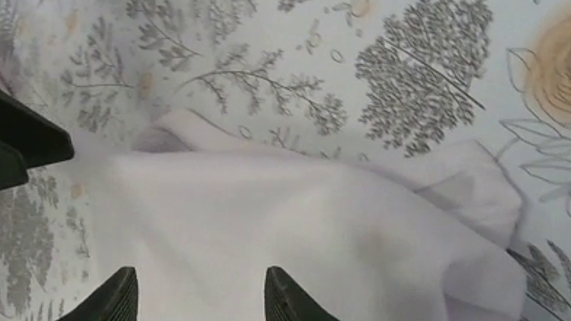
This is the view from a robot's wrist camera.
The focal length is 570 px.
How far should you strafe to line up with the white cloth @ <302, 225> (cm)? Answer: My estimate is 3.4cm right.
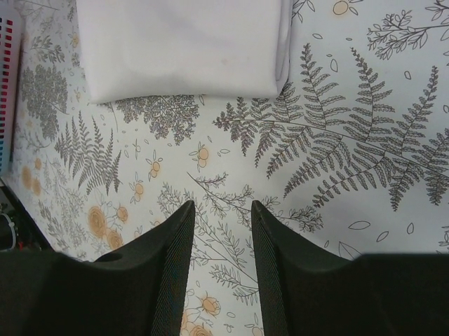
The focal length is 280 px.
How far should you strafe to line up with the white cloth @ <145, 47> (cm)? Answer: My estimate is 6.5cm left.
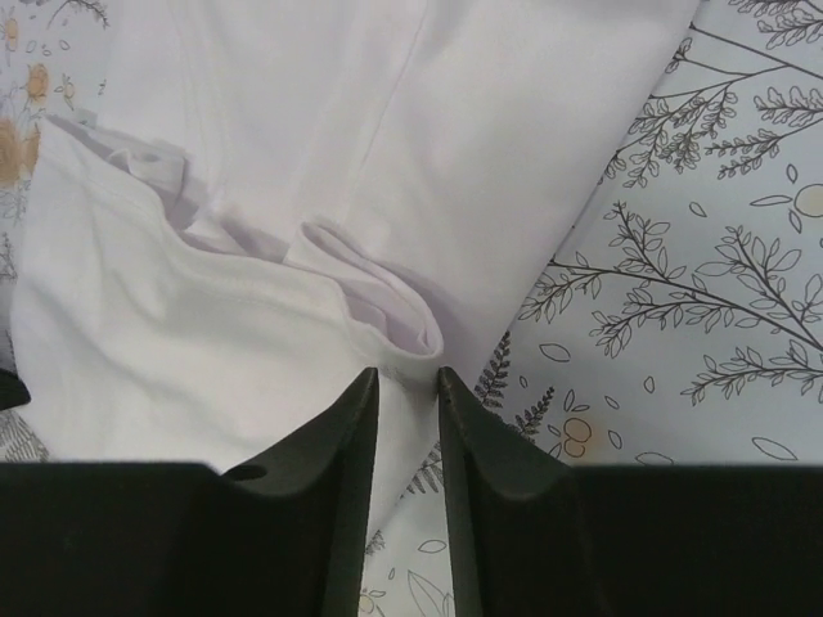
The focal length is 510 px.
How far should you strafe to line up with the white cloth @ <163, 350> (cm)? Answer: My estimate is 11.5cm left.
